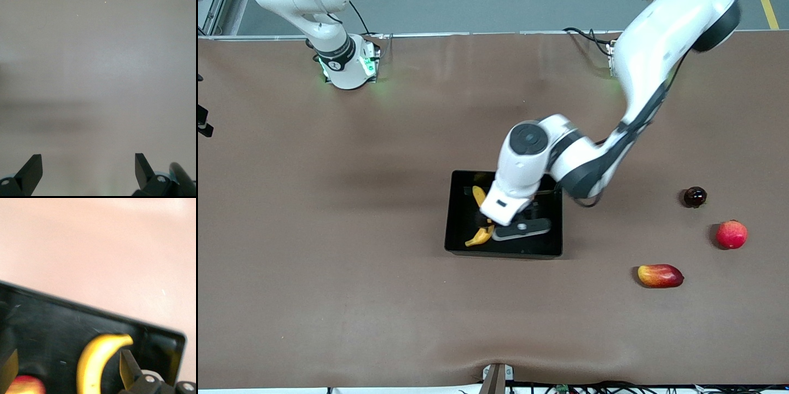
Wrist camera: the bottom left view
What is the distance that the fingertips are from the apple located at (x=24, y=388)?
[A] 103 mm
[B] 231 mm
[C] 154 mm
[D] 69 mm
C
